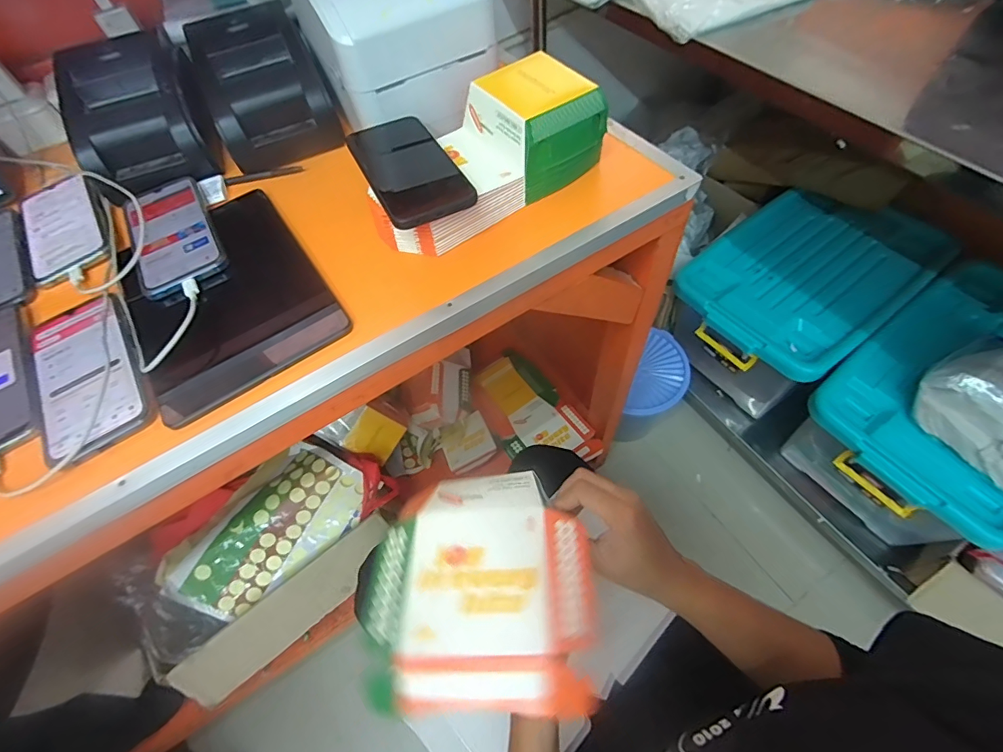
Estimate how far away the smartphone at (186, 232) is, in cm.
47.9
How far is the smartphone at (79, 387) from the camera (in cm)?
40.0
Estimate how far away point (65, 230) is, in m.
0.505
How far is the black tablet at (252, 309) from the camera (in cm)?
44.4
